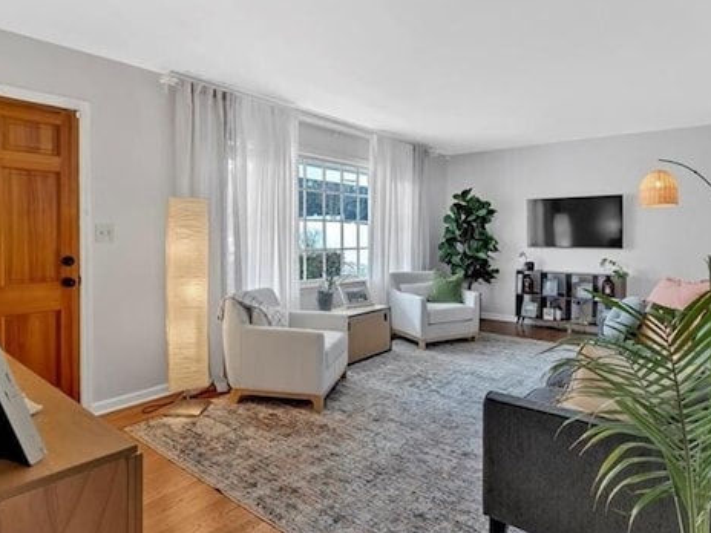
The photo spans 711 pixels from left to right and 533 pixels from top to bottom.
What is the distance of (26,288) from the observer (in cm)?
298

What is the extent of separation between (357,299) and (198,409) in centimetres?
212

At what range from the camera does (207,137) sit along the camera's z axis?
3.72 metres

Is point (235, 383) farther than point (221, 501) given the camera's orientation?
Yes

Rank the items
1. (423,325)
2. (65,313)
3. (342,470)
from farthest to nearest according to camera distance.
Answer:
(423,325) > (65,313) > (342,470)

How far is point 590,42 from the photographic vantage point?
293cm

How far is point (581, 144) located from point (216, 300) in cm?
490

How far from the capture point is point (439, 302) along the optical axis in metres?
5.45

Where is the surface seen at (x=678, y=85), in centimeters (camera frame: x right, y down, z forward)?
(263, -148, 379)

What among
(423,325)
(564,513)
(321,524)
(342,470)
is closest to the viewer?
(564,513)

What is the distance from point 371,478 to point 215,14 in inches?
103

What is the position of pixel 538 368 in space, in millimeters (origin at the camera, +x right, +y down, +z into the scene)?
(1669, 925, 4337)

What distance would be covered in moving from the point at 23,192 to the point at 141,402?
5.39ft

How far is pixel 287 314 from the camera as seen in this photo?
155 inches

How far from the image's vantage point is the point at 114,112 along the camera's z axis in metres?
3.26

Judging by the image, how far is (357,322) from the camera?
454 centimetres

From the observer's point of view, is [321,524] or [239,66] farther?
[239,66]

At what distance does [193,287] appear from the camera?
345 cm

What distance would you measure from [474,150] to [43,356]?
5728 mm

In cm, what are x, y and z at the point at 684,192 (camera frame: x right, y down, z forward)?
(374, -85, 534)

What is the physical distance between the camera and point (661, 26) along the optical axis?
2720mm

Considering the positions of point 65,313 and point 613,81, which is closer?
point 65,313

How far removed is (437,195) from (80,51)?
500 cm
